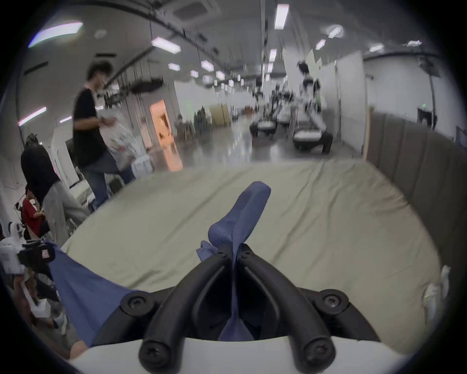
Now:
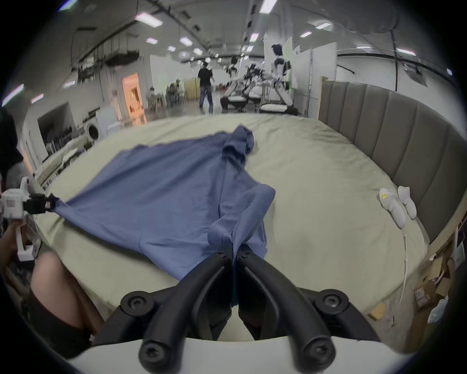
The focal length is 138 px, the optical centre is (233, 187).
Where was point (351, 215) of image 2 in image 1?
out of view
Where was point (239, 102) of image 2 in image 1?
[268, 129]
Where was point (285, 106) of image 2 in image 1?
[319, 132]
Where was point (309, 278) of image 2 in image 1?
out of view
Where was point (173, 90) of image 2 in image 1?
[201, 118]
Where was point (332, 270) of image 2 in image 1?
out of view
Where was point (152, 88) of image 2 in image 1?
[179, 116]
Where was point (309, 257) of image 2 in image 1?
out of view
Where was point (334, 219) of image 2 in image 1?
out of view
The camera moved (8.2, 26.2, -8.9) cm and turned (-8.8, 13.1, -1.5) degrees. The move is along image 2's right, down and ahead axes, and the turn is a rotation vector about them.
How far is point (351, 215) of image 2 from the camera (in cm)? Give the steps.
In image 1: out of view, so can't triangulate
Depth: about 21.9 cm
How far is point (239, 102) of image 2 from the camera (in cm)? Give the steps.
In image 1: (268, 129)
Lens distortion: too large to triangulate
Depth: about 338.1 cm
